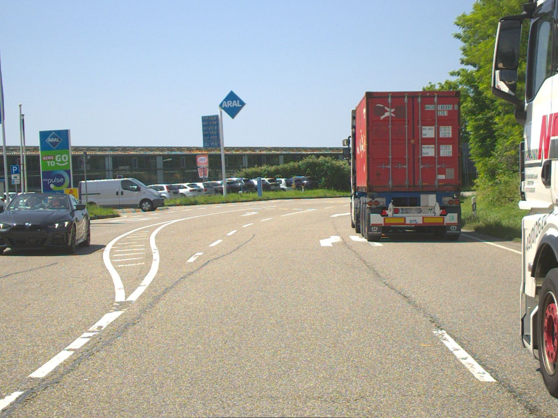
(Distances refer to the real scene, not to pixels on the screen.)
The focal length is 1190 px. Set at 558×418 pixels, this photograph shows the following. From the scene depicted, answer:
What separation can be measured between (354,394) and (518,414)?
1255 millimetres

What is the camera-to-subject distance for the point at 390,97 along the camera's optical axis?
30162 millimetres

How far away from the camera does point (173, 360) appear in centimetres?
1044

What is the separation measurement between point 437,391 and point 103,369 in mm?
2820

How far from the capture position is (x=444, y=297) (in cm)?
1683

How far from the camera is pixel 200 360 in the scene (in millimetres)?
10449

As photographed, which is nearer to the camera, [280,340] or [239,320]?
[280,340]

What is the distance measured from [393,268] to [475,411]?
570 inches

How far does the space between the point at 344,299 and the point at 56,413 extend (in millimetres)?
8533

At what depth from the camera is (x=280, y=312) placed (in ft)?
47.8

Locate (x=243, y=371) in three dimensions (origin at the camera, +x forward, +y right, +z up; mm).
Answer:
(9876, -292, -1335)

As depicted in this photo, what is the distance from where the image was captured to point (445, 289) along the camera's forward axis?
1827cm

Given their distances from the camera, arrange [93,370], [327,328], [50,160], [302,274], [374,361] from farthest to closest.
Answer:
[50,160] → [302,274] → [327,328] → [374,361] → [93,370]

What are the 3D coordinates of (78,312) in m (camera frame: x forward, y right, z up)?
(14.42, -2.43, -1.24)

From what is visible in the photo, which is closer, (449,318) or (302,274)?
(449,318)

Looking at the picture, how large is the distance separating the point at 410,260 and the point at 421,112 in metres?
6.34

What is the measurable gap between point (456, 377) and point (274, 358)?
5.71ft

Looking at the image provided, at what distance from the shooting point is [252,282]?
1888cm

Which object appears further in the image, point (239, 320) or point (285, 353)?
point (239, 320)

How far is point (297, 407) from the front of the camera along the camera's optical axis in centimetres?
831

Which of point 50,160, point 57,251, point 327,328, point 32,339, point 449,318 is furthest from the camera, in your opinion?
point 50,160

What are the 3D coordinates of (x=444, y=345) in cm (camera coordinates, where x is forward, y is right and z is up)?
(1163, 160, -131)

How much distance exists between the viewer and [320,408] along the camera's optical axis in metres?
8.31
